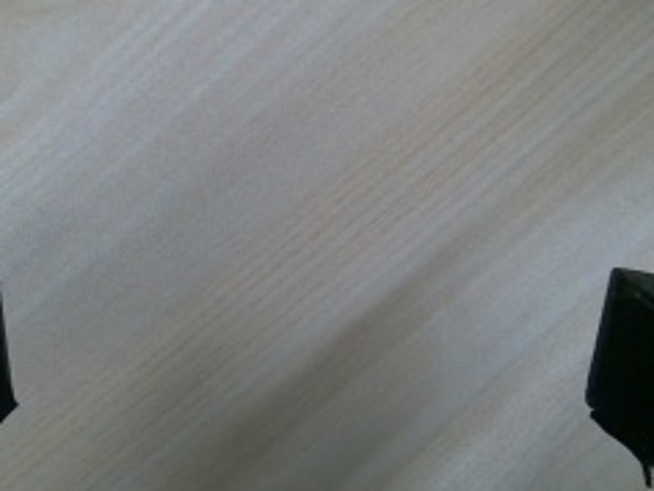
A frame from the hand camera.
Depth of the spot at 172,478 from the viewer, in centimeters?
12.6 centimetres
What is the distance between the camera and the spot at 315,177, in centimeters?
13.8 centimetres
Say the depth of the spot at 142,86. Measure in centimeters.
13.8 centimetres
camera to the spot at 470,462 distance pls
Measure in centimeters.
13.2 centimetres
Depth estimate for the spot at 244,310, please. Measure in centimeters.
13.2 centimetres
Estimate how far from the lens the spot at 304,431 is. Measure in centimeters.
13.0 centimetres
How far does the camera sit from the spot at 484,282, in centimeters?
13.8 centimetres
